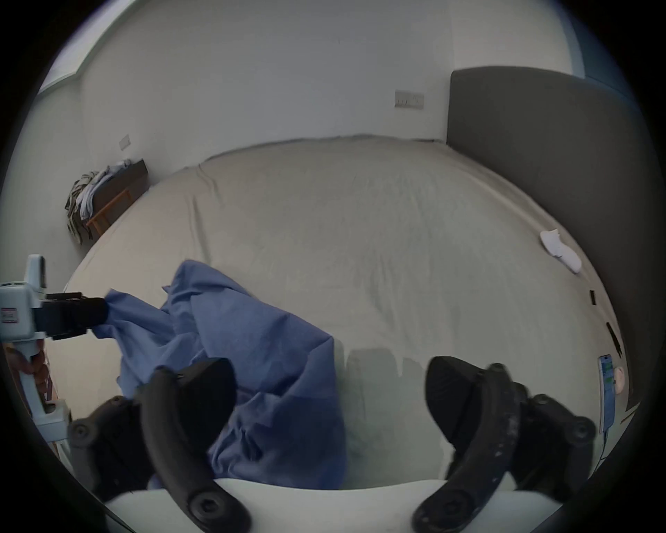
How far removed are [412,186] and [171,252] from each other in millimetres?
593

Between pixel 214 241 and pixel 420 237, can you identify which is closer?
pixel 420 237

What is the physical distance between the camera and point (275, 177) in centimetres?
54.8

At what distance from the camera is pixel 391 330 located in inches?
8.07

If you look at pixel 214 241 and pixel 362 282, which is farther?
pixel 214 241

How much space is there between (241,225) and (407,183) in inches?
16.31

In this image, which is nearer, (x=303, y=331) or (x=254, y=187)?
(x=303, y=331)

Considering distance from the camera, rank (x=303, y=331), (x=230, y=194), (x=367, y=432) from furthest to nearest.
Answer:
1. (x=230, y=194)
2. (x=303, y=331)
3. (x=367, y=432)

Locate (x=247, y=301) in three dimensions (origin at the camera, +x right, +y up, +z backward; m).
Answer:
(-0.099, -0.040, -0.213)

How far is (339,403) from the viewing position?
156mm

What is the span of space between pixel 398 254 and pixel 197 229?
42.8 cm

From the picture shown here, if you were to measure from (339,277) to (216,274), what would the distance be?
0.527 ft

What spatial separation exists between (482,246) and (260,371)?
382 millimetres

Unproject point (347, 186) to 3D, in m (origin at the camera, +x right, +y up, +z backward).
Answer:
(0.035, 0.201, -0.462)

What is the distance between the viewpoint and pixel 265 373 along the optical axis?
16.6 centimetres

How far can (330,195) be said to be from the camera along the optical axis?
43.0cm

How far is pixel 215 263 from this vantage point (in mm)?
295

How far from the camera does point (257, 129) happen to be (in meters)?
0.954

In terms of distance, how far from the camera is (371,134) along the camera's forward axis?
988mm

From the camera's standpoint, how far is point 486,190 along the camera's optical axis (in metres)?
0.447

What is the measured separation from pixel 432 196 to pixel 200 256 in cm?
51.3

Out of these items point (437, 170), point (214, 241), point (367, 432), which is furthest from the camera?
point (437, 170)

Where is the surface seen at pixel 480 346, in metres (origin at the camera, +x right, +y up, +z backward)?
(0.170, -0.092, -0.173)
